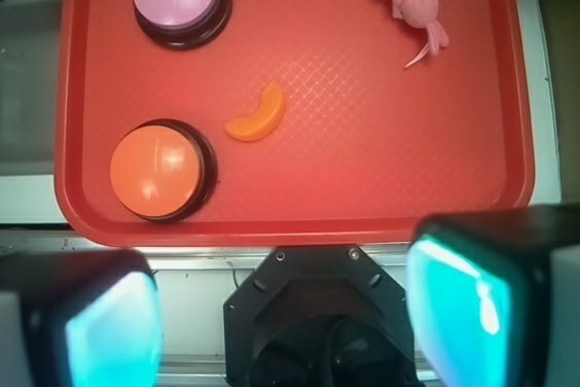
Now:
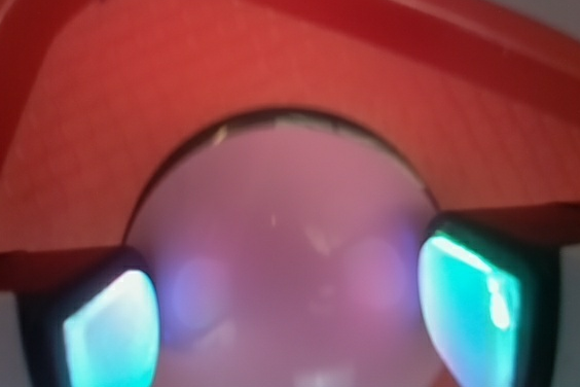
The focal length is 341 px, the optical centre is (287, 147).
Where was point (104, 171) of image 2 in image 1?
[121, 2]
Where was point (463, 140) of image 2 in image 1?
out of view
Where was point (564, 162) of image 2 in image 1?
out of view
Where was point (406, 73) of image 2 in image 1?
out of view
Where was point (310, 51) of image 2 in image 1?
out of view
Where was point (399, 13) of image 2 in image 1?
out of view
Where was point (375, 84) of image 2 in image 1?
out of view
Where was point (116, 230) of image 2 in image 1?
[131, 17]
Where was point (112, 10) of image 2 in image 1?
out of view
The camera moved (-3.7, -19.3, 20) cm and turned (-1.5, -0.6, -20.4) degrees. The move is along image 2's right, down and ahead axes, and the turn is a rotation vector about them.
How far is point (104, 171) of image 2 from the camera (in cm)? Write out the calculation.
Same point in image 1: (121, 2)
Lens distortion: small
Corrected for the turn = (121, 2) rotated by (1.5, 0.6, 20.4) degrees = (186, -57)
Disparity in y = -57 - 171 = -228 px
Pixels from centre = -57 - 147 = -204 px
Depth = (focal length * move down - pixels from centre * move ahead) / disparity = (341 * (-19.3) - (-204) * 20) / (-228) = (-6581.3 - (-4080)) / (-228) = -2501.3 / (-228) = 11.0 cm
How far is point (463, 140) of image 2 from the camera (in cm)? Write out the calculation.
Same point in image 1: out of view, so can't triangulate
Depth by eye: about 10.4 cm
